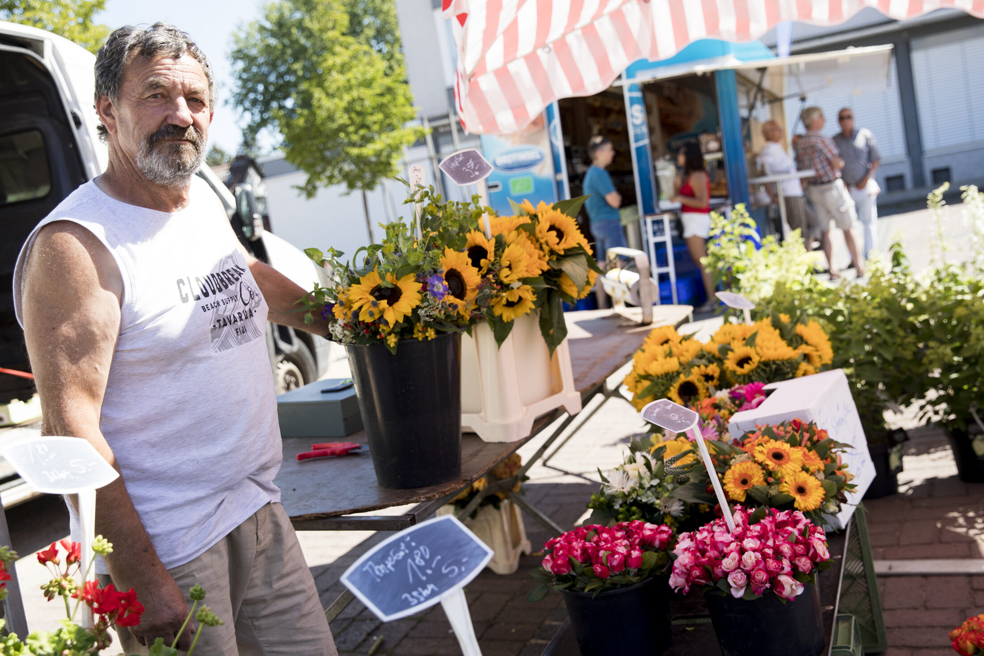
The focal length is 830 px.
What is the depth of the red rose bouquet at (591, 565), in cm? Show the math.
Edge pixels: (531, 572), (671, 557)
Physical size ≈ 28.1 cm
Size in the image = √((671 - 531)² + (572 - 557)²) = 141 px
Distance from the camera = focal length × physical size / size in the image = 830 × 28.1 / 141 = 165.4 cm
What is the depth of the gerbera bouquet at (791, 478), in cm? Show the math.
Edge pixels: (721, 477), (853, 477)
Physical size ≈ 28.0 cm
Size in the image = 853 - 721 = 132 px
Distance from the camera = focal length × physical size / size in the image = 830 × 28.0 / 132 = 176.1 cm
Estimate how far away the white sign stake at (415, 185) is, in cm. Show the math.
Edge pixels: (417, 164), (417, 237)
Physical size ≈ 18.6 cm
Size in the image = 237 - 164 = 73 px
Distance from the camera = focal length × physical size / size in the image = 830 × 18.6 / 73 = 211.5 cm
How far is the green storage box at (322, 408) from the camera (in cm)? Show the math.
Edge pixels: (277, 408), (359, 408)
Physical size ≈ 26.0 cm
Size in the image = 359 - 277 = 82 px
Distance from the camera = focal length × physical size / size in the image = 830 × 26.0 / 82 = 263.2 cm
